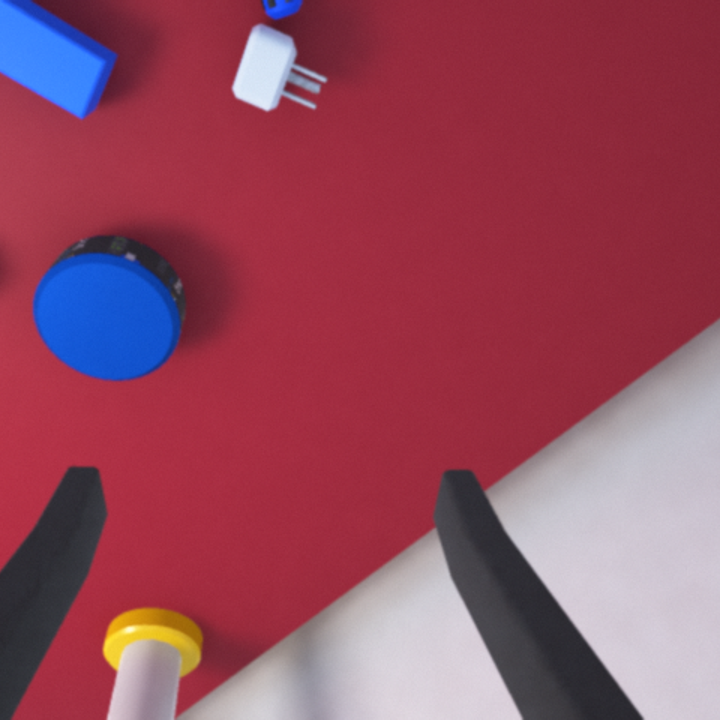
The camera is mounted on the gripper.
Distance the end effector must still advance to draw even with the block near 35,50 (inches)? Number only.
8.1
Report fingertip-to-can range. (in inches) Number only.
8.9
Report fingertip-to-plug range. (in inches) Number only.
8.2
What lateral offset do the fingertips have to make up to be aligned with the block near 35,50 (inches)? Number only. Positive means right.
-4.3
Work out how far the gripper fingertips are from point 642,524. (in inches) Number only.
15.2
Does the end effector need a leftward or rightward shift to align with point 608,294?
right
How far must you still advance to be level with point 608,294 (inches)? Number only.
9.3
